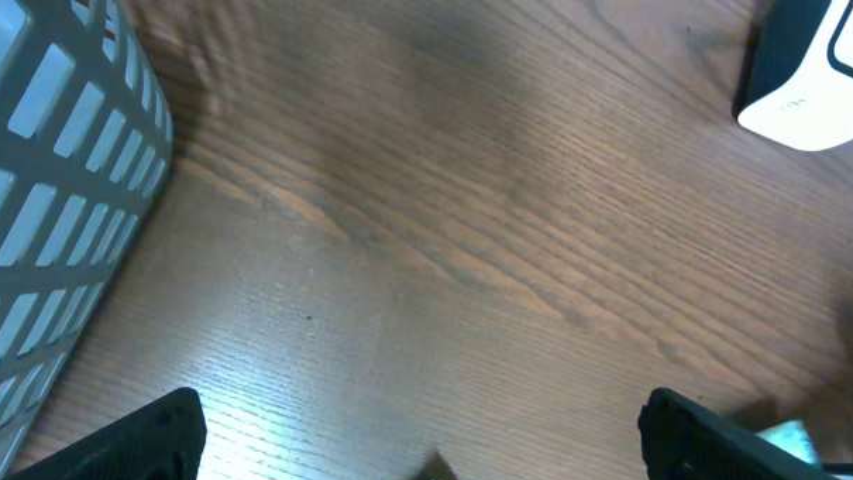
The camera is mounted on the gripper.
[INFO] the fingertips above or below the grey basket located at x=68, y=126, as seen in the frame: below
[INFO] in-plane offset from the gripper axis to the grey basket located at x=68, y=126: left by 0.102 metres, then up by 0.047 metres
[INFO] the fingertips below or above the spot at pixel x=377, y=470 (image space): above
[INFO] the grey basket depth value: 0.133 metres
